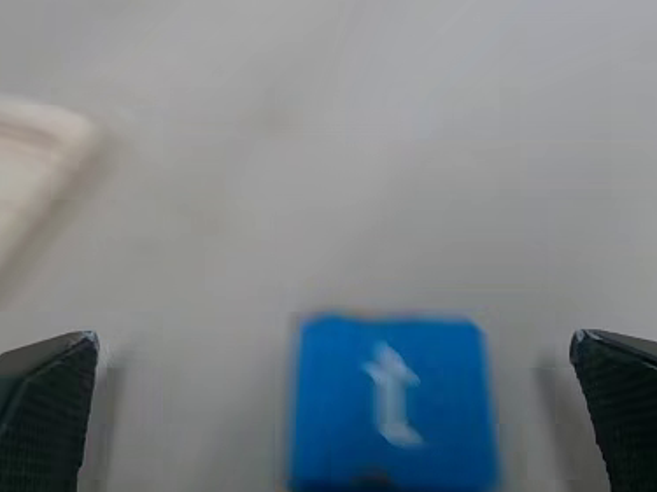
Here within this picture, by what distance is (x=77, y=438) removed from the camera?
0.087 m

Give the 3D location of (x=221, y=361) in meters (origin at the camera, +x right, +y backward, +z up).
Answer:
(-0.019, -0.121, -0.021)

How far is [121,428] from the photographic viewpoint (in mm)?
111

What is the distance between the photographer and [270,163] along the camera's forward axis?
0.156 meters

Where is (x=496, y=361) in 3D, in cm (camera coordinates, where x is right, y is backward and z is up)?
(2.9, -12.2, -2.0)

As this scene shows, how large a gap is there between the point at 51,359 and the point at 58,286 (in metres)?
0.053

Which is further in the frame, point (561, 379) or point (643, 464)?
point (561, 379)

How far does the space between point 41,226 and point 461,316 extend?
0.282ft

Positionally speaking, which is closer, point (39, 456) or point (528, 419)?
point (39, 456)

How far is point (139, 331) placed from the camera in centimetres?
12.4

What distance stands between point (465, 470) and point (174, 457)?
0.149ft

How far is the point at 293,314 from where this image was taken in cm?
12.8

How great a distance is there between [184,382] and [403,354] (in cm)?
3.8

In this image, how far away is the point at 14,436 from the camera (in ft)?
0.217

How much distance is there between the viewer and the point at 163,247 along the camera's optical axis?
13.8 cm

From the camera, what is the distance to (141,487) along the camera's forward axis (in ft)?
0.343

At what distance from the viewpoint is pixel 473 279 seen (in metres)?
0.133

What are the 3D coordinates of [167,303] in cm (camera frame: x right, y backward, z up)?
(-3.1, -12.9, -1.1)

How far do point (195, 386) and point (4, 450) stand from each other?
0.054m

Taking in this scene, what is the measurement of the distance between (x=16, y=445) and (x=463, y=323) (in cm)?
7.2

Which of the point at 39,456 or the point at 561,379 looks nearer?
the point at 39,456
